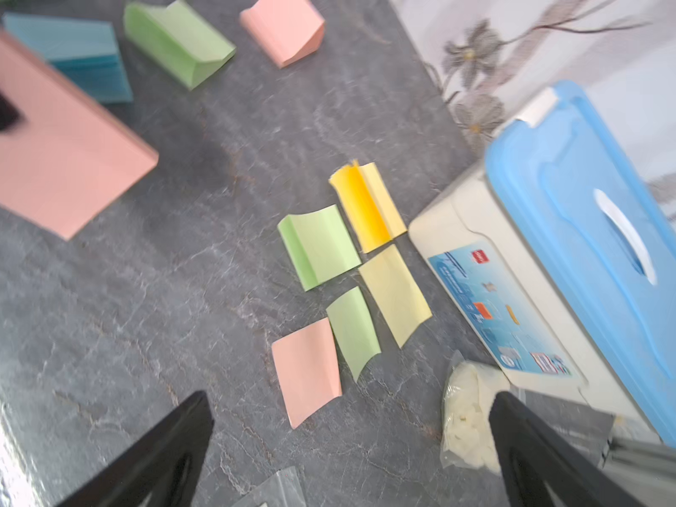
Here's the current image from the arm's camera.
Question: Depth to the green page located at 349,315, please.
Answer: Seen from the camera, the green page located at 349,315 lies at a depth of 32.7 centimetres.

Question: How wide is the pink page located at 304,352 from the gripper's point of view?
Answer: The real width of the pink page located at 304,352 is roughly 6.3 centimetres.

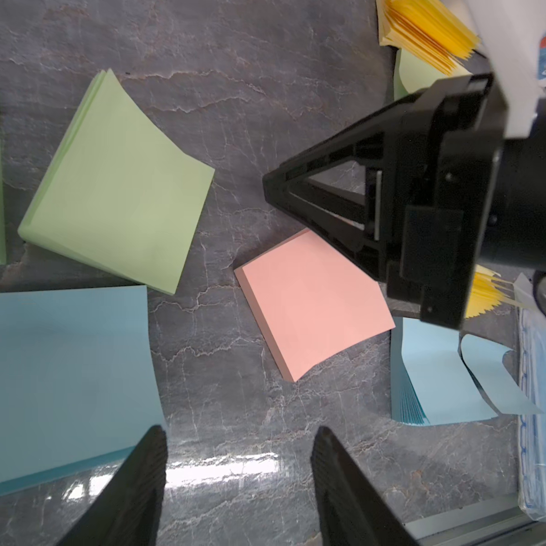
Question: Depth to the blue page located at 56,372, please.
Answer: Seen from the camera, the blue page located at 56,372 lies at a depth of 13.0 centimetres.

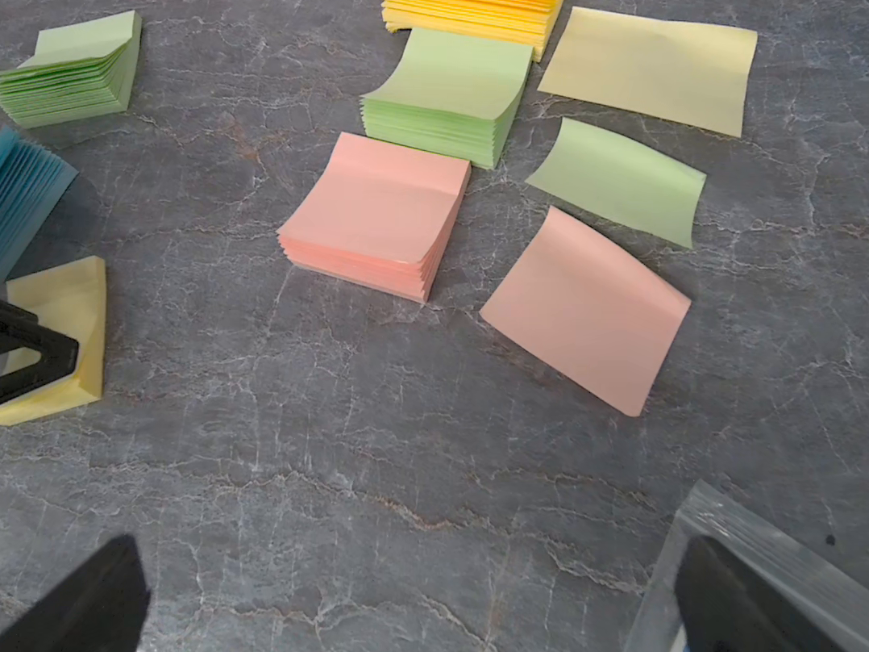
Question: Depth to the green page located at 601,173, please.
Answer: Seen from the camera, the green page located at 601,173 lies at a depth of 28.3 centimetres.

